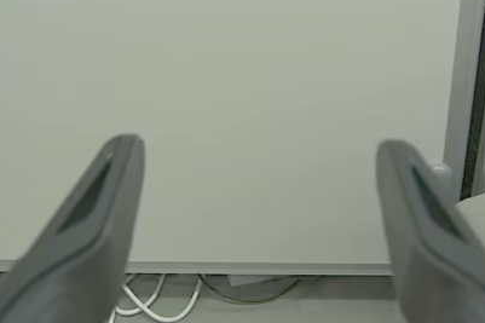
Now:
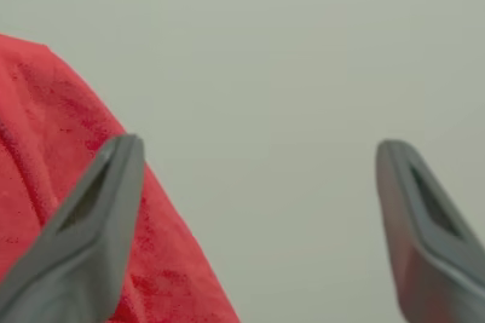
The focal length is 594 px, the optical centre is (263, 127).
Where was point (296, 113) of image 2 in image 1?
out of view
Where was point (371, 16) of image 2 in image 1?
out of view
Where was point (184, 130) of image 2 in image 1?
out of view
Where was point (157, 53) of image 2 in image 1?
out of view
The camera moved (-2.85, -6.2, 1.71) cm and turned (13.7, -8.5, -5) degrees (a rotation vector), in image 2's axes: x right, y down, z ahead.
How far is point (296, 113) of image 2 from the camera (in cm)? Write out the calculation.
In image 1: out of view, so can't triangulate
Depth by eye ≈ 71.8 cm
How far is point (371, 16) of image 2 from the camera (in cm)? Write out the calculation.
In image 1: out of view, so can't triangulate
Depth by eye ≈ 68.2 cm
